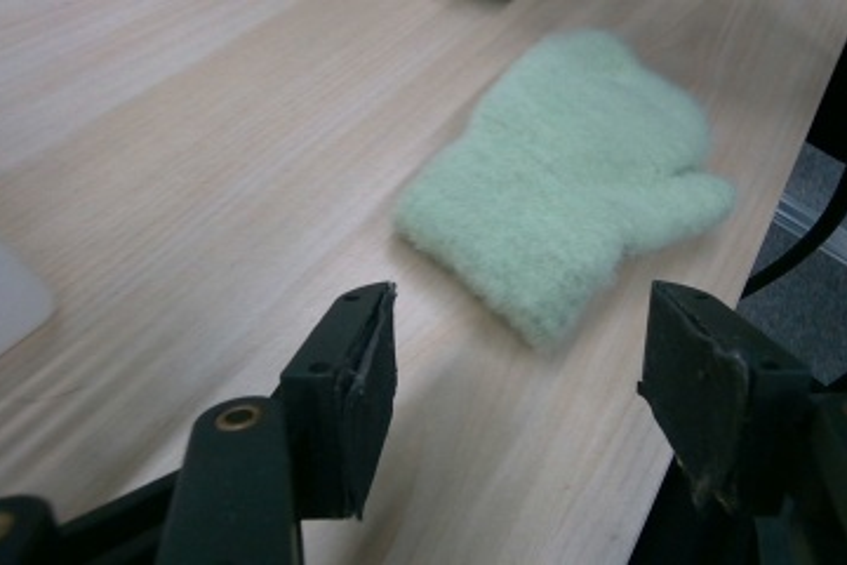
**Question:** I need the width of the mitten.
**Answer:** A gripper closing on the mitten needs an opening of about 0.065 m.

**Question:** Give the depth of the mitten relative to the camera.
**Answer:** The picture puts the mitten at a depth of 0.145 m.

